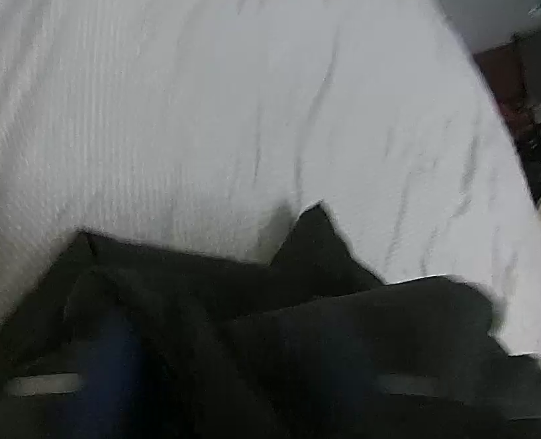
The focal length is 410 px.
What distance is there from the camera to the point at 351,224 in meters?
0.41

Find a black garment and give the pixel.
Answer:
(303, 324)

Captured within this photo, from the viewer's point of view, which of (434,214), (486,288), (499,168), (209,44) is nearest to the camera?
(209,44)

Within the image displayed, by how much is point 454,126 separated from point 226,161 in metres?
0.47

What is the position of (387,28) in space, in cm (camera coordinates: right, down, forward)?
(17.0, -26.3, 51.2)

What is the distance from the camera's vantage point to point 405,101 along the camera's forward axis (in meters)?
0.52

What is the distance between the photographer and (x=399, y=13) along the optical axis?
54.2 centimetres

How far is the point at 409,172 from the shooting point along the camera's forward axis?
1.639 feet

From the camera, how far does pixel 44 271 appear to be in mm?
205

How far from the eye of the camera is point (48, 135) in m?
0.22

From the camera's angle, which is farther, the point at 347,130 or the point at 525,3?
the point at 525,3

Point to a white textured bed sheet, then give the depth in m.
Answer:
[38, 53], 0.213 m

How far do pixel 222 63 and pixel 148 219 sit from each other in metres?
0.15

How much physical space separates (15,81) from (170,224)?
0.14 metres

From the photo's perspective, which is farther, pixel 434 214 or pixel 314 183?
pixel 434 214

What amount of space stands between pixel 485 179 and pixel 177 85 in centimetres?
61.6

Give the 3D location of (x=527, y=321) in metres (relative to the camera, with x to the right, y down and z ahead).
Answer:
(0.639, 0.255, 0.842)

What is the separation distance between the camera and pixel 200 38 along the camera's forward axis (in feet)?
1.00

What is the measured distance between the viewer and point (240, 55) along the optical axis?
1.082ft
